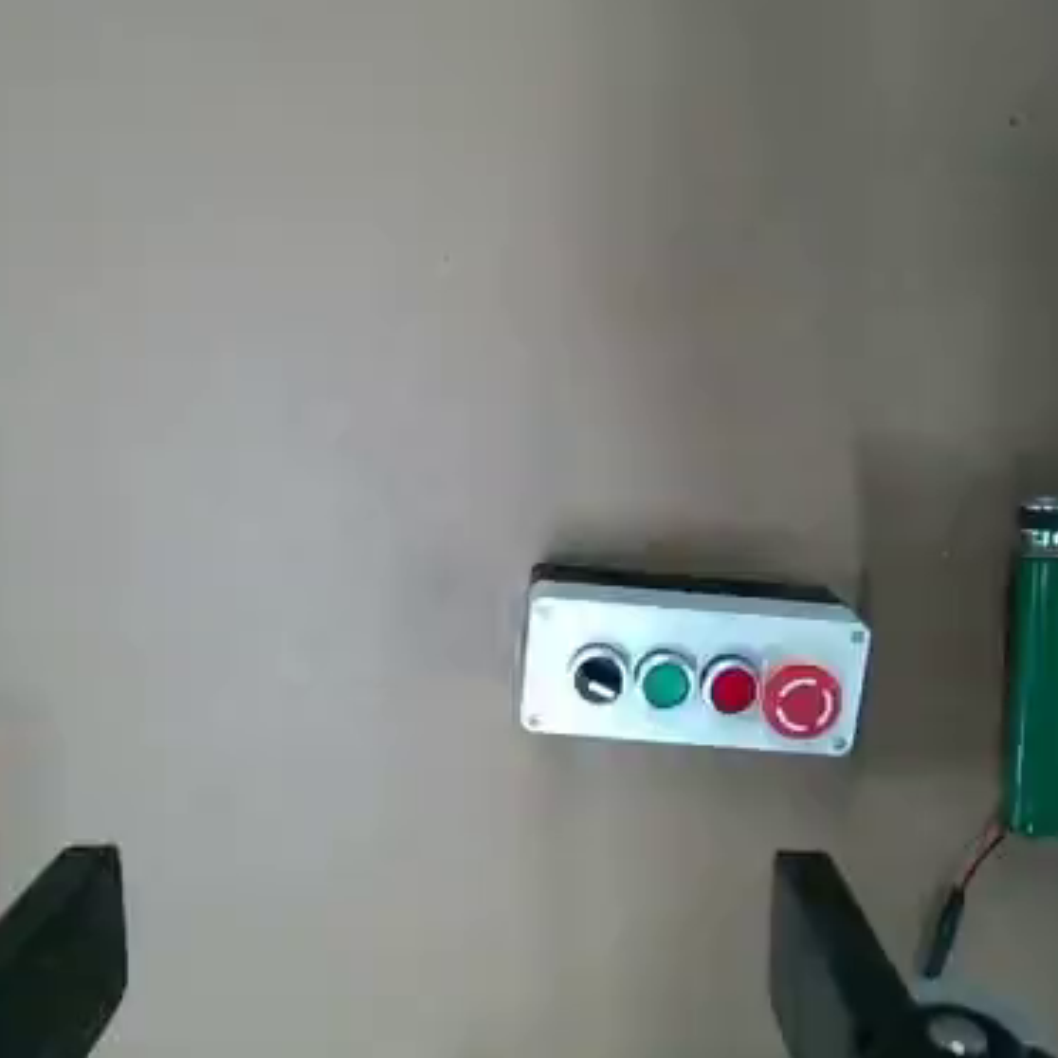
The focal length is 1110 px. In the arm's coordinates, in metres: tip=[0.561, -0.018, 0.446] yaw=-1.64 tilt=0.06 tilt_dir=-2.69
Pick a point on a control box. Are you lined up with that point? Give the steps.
Control box: at (695, 661)
Where the gripper would land: (487, 457)
Offset right in the image ≈ 0.103 m
Offset up in the image ≈ -0.094 m
Image right, in the arm's axes = (cos(yaw), sin(yaw)) = (cos(-1.64), sin(-1.64)) = (-0.069, -0.998)
Image up, in the arm's axes = (-sin(yaw), cos(yaw)) = (0.998, -0.069)
Move = offset right * image right + offset up * image up = 0.103 * (-0.069, -0.998) + (-0.094) * (0.998, -0.069) = (-0.101, -0.096) m
New position = tip + move = (0.561, -0.018) + (-0.101, -0.096) = (0.460, -0.114) m
Distance to move = sqrt((-0.101)^2 + (-0.096)^2) = 0.139 m
Lined up (within 0.02 m)? 0.139 >= 0.02, so no
